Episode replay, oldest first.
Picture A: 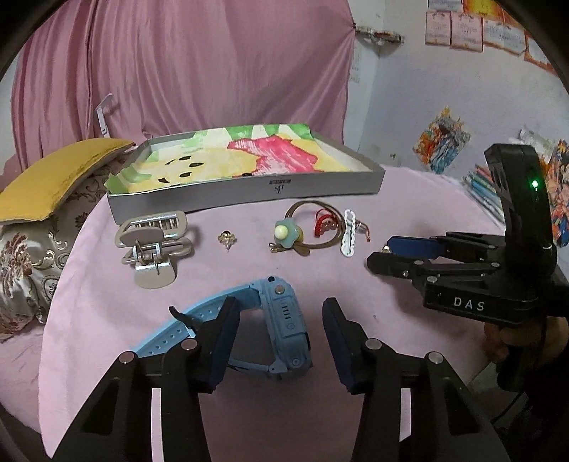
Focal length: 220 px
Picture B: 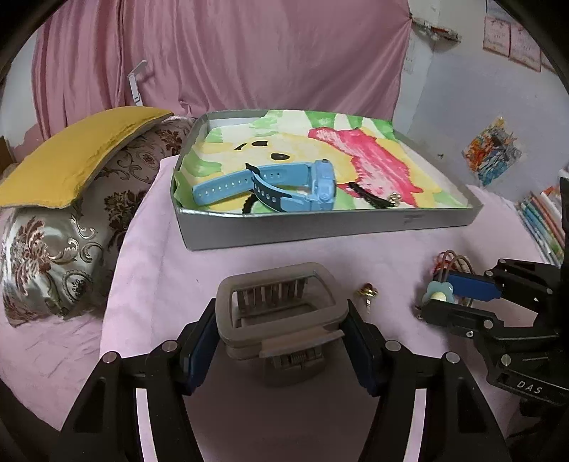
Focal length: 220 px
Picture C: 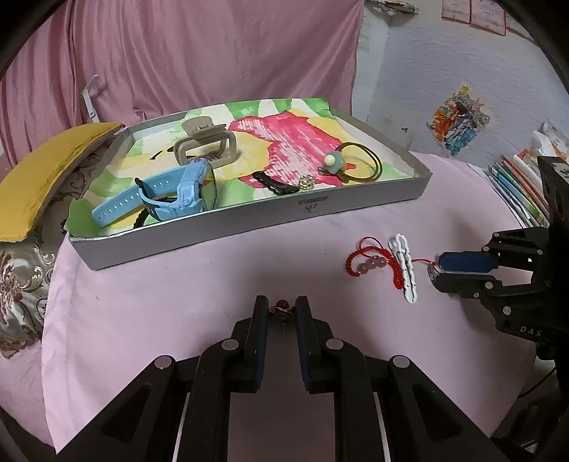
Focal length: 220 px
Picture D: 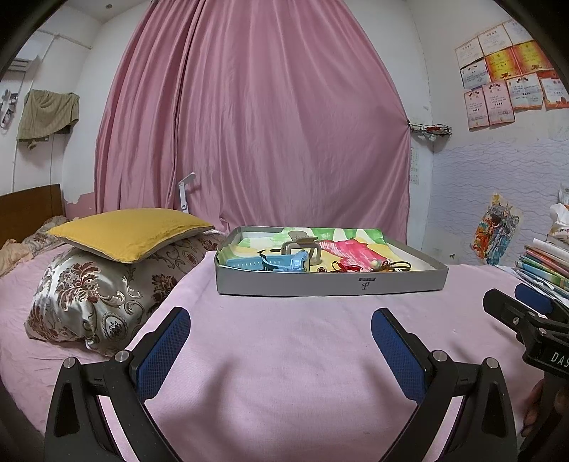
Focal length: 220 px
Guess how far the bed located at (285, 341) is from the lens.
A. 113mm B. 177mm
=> B
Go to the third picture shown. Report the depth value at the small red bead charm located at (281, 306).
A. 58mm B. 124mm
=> B
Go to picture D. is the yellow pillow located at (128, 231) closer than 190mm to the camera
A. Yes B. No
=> B
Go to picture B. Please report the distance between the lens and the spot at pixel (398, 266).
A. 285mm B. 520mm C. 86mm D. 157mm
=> D
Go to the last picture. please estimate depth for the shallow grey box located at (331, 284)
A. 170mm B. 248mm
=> B
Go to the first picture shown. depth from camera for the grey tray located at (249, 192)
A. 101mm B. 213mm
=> B
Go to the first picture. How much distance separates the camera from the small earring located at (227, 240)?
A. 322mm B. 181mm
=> B
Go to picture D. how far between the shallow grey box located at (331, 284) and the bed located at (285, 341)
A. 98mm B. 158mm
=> A
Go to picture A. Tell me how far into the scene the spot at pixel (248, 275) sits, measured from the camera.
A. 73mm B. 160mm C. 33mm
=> B
